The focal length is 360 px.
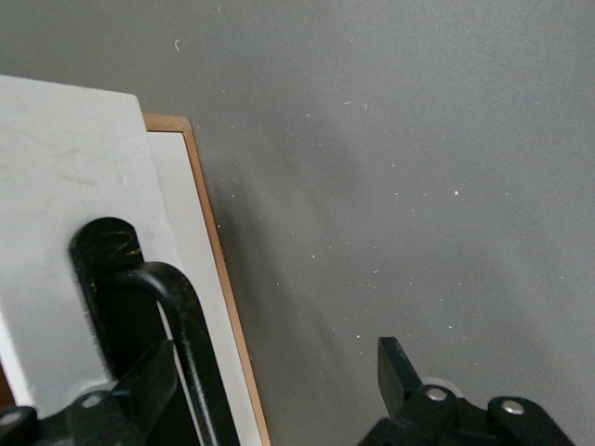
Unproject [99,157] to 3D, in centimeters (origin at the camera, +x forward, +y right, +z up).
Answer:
(14.0, -7.9, 2.7)

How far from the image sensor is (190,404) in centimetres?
13.9

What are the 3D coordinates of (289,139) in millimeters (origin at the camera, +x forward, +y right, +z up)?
(271, -8, 66)

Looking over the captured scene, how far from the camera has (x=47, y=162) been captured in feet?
0.406

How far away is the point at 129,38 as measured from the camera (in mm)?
303

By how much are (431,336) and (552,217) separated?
0.114m

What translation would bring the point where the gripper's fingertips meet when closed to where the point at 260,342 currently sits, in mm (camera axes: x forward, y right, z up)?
(157, -25, -41)

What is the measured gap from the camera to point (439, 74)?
22.6cm

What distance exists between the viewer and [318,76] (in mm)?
254

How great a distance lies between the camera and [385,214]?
10.15 inches

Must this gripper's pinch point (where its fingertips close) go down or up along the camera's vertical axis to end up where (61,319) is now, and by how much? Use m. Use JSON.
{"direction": "up", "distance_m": 0.031}

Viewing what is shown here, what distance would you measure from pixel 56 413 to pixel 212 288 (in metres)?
0.188

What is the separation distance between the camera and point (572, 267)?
0.729 ft

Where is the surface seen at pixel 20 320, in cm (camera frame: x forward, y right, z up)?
(11.1, -8.7, -2.9)

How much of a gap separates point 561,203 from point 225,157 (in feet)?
0.779

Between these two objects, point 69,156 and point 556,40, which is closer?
point 69,156

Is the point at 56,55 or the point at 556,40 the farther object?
the point at 56,55

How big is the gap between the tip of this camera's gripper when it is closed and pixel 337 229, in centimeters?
13.0

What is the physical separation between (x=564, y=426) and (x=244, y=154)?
300mm

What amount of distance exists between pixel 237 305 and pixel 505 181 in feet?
0.756

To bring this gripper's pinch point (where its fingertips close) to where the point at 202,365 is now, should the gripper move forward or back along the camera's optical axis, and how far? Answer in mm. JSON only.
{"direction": "back", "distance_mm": 40}

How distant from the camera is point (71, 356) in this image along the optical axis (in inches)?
4.79

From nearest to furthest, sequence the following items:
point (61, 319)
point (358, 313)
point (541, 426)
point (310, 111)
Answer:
point (541, 426) → point (61, 319) → point (310, 111) → point (358, 313)

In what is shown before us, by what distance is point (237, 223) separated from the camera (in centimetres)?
30.4

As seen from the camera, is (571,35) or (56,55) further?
(56,55)

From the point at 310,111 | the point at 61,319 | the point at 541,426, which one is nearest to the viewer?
the point at 541,426

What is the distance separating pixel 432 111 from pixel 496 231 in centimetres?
8.9
